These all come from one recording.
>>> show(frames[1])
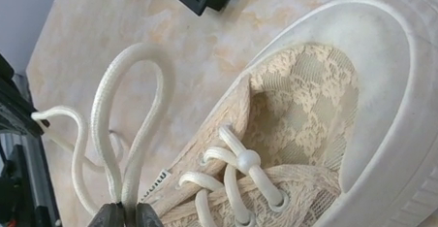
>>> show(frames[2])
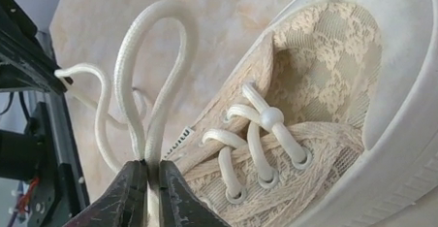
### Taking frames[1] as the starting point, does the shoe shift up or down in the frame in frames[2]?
up

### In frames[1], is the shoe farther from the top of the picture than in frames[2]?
yes

